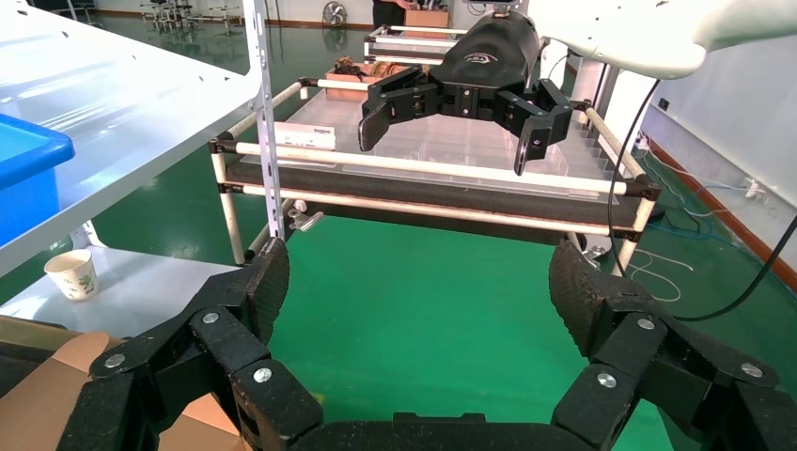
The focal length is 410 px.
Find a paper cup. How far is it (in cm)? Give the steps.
Location: (70, 272)
Opposite edges: (65, 253), (77, 299)
Size in pixels = √((77 − 65)² + (299 − 253)²) = 48 px
Actual size ≈ 9.4 cm
Depth = focal length × actual size ÷ size in pixels = 410 × 9.4 ÷ 48 = 80.3 cm
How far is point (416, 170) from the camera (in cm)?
96.4
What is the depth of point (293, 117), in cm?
129.0
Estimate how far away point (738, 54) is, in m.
2.207
